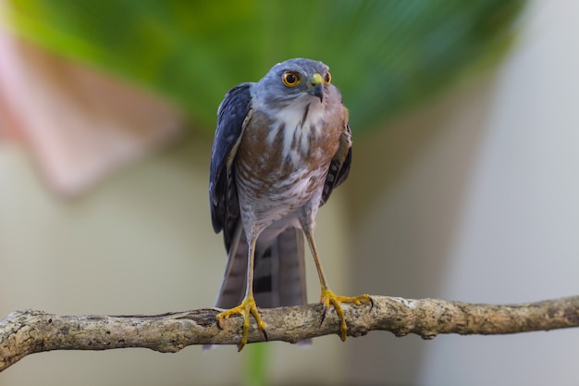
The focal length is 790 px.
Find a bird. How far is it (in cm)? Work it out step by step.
Location: (276, 186)
Endpoints: (240, 350), (292, 58)
Size in the image = sqrt((292 - 240)^2 + (350 - 58)^2) = 297 px
Actual size: about 25.0 cm
Distance = focal length * actual size / size in the image = 790 * 25.0 / 297 = 66.5 cm
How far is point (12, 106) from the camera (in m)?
0.993
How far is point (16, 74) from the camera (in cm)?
98.8
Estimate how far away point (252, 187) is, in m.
0.677
